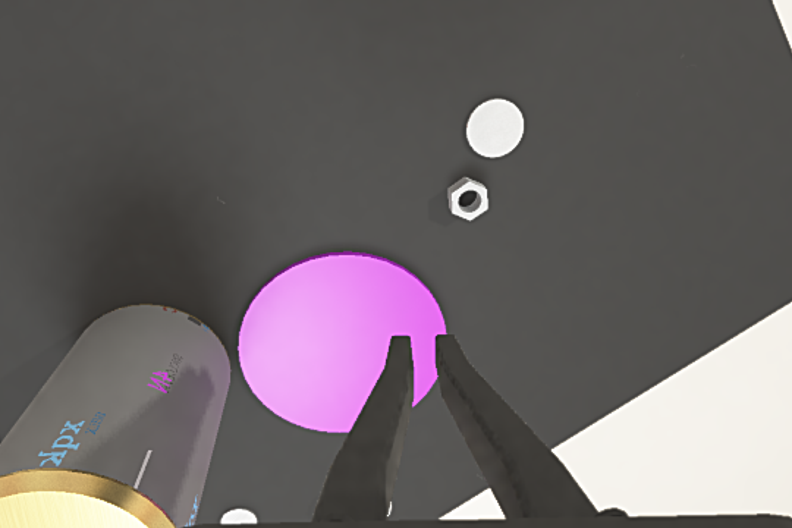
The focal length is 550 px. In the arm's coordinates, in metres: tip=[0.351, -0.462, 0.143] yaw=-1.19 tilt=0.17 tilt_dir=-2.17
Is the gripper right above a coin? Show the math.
Coin: pixel (495, 128)
Going straight down, the gripper lands at: (385, 223)
Offset right in the image ≈ 0.049 m
Offset up in the image ≈ 0.043 m
Image right, in the arm's axes = (cos(yaw), sin(yaw)) = (cos(-1.19), sin(-1.19)) = (0.372, -0.928)
Image up, in the arm's axes = (-sin(yaw), cos(yaw)) = (0.928, 0.372)
Move = offset right × image right + offset up × image up = 0.049 × (0.372, -0.928) + 0.043 × (0.928, 0.372) = (0.058, -0.029) m
New position = tip + move = (0.351, -0.462) + (0.058, -0.029) = (0.409, -0.491) m
Distance to move = √(0.058² + (-0.029)²) = 0.065 m
Lined up (within 0.02 m)? 0.065 ≥ 0.02, so no
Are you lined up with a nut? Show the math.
Nut: pixel (471, 209)
Going straight down, the gripper lands at: (385, 223)
Offset right in the image ≈ 0.039 m
Offset up in the image ≈ 0.007 m
Image right, in the arm's axes = (cos(yaw), sin(yaw)) = (cos(-1.19), sin(-1.19)) = (0.372, -0.928)
Image up, in the arm's axes = (-sin(yaw), cos(yaw)) = (0.928, 0.372)
Move = offset right × image right + offset up × image up = 0.039 × (0.372, -0.928) + 0.007 × (0.928, 0.372) = (0.021, -0.034) m
New position = tip + move = (0.351, -0.462) + (0.021, -0.034) = (0.372, -0.496) m
Distance to move = √(0.021² + (-0.034)²) = 0.040 m
Lined up (within 0.02 m)? 0.040 ≥ 0.02, so no
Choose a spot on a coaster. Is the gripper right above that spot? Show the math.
Coaster: pixel (335, 336)
Going straight down, the gripper lands at: (385, 223)
Offset right in the image ≈ -0.027 m
Offset up in the image ≈ -0.057 m
Image right, in the arm's axes = (cos(yaw), sin(yaw)) = (cos(-1.19), sin(-1.19)) = (0.372, -0.928)
Image up, in the arm's axes = (-sin(yaw), cos(yaw)) = (0.928, 0.372)
Move = offset right × image right + offset up × image up = -0.027 × (0.372, -0.928) + (-0.057) × (0.928, 0.372) = (-0.063, 0.004) m
New position = tip + move = (0.351, -0.462) + (-0.063, 0.004) = (0.288, -0.458) m
Distance to move = √((-0.063)² + 0.004²) = 0.063 m
Lined up (within 0.02 m)? 0.063 ≥ 0.02, so no
